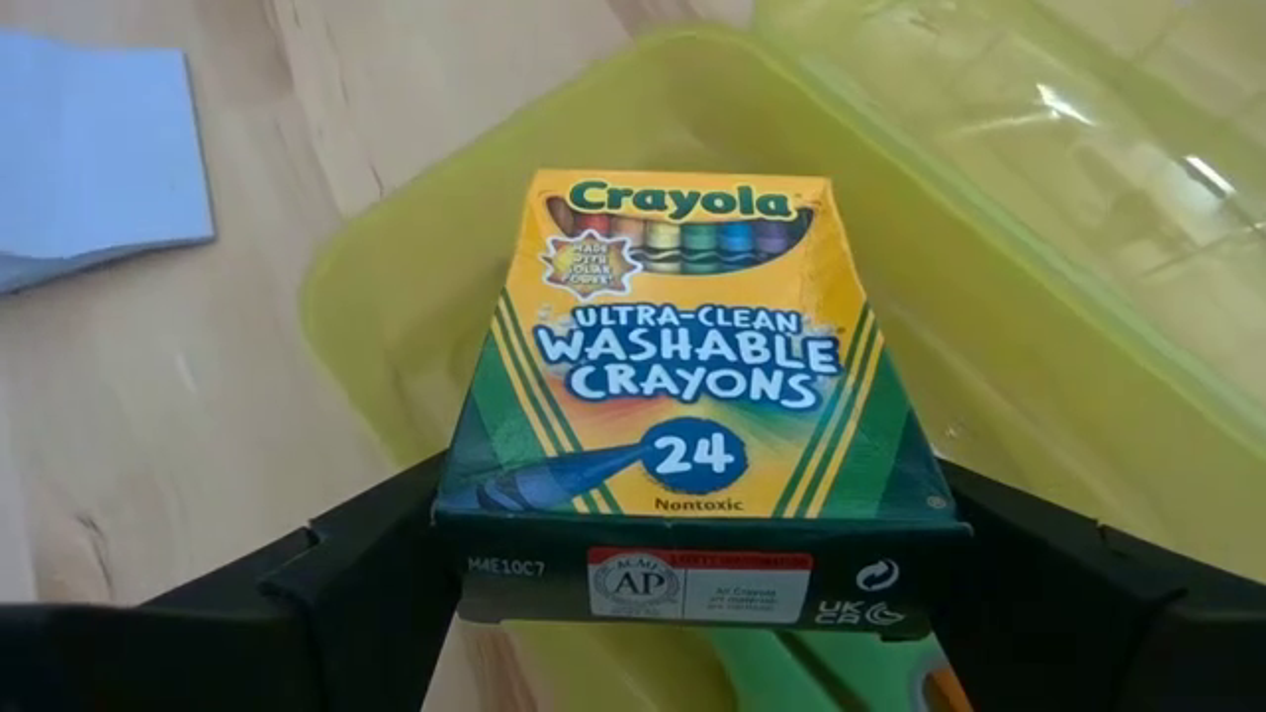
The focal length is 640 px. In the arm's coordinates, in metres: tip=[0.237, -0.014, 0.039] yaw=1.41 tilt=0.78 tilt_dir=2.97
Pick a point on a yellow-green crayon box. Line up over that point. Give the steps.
Yellow-green crayon box: at (681, 376)
Spot straight below the gripper: (690, 472)
Error right in the picture ~ -0.003 m
Error up in the picture ~ 0.008 m
Picture right, in the arm's axes = (cos(yaw), sin(yaw)) = (cos(1.41), sin(1.41)) = (0.160, 0.987)
Picture up, in the arm's axes = (-sin(yaw), cos(yaw)) = (-0.987, 0.160)
Move = error right * picture right + error up * picture up = -0.003 * (0.160, 0.987) + 0.008 * (-0.987, 0.160) = (-0.008, -0.002) m
New position = tip + move = (0.237, -0.014) + (-0.008, -0.002) = (0.229, -0.016) m
Distance to move = sqrt((-0.008)**2 + (-0.002)**2) = 0.008 m
Lined up before moving (within 0.02 m)? 0.008 < 0.02, so yes
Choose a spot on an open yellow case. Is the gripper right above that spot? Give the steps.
Open yellow case: at (396, 277)
Spot straight below the gripper: (690, 472)
Error right in the picture ~ -0.076 m
Error up in the picture ~ 0.070 m
Picture right, in the arm's axes = (cos(yaw), sin(yaw)) = (cos(1.41), sin(1.41)) = (0.160, 0.987)
Picture up, in the arm's axes = (-sin(yaw), cos(yaw)) = (-0.987, 0.160)
Move = error right * picture right + error up * picture up = -0.076 * (0.160, 0.987) + 0.070 * (-0.987, 0.160) = (-0.081, -0.064) m
New position = tip + move = (0.237, -0.014) + (-0.081, -0.064) = (0.156, -0.078) m
Distance to move = sqrt((-0.081)**2 + (-0.064)**2) = 0.103 m
Lined up (within 0.02 m)? 0.103 >= 0.02, so no
